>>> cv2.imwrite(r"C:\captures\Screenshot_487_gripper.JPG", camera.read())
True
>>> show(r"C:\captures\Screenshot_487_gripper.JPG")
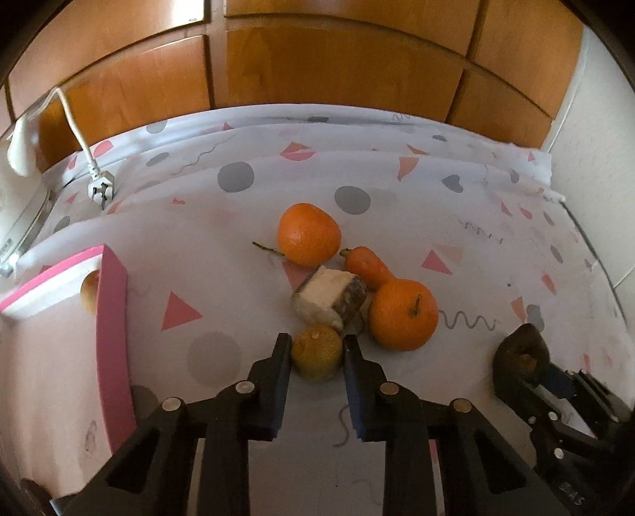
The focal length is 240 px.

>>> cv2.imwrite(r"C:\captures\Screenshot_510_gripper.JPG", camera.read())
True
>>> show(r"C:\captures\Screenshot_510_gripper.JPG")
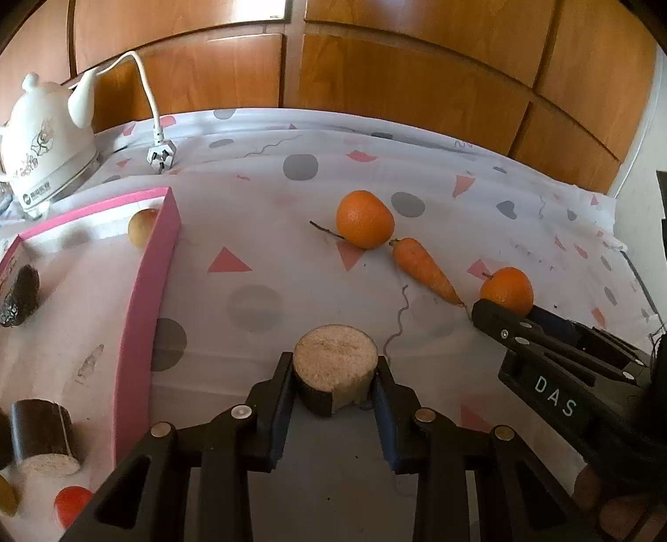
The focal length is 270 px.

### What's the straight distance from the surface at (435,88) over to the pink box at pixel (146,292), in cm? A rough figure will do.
I'd say 41 cm.

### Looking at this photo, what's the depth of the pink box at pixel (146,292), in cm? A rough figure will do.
Looks like 10 cm.

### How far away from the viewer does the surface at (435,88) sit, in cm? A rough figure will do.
Its depth is about 30 cm.

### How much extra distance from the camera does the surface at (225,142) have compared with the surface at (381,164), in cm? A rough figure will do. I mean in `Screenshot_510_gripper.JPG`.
5 cm behind.

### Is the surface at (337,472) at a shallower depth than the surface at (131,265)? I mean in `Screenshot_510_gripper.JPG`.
Yes.

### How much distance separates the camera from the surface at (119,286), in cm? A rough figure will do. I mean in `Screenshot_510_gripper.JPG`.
Its depth is about 12 cm.

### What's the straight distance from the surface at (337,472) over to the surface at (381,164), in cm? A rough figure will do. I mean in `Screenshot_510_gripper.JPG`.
I'd say 23 cm.

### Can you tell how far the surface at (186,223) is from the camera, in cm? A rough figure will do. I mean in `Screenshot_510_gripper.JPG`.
Roughly 17 cm from the viewpoint.

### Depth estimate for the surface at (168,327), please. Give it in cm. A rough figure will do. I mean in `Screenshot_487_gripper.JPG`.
Around 12 cm.

